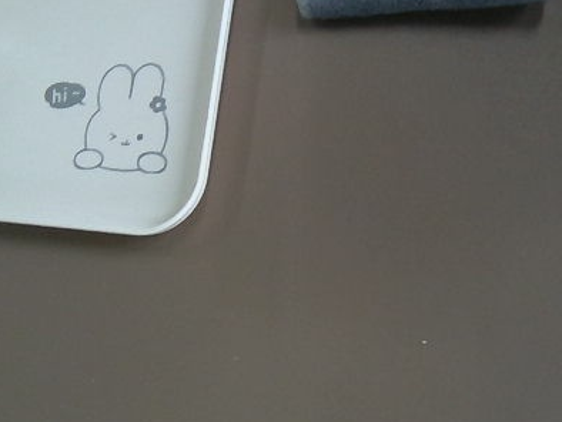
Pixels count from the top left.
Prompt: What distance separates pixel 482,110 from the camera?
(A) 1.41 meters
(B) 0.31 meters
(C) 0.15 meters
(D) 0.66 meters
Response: B

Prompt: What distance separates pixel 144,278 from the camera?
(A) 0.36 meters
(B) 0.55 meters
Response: A

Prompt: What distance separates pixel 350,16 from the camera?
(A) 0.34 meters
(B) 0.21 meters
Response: A

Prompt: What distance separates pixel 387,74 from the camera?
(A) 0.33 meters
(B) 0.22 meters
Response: A

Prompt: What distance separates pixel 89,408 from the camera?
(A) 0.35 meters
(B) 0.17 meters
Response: A

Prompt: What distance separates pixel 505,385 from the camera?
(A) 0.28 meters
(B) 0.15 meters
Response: A

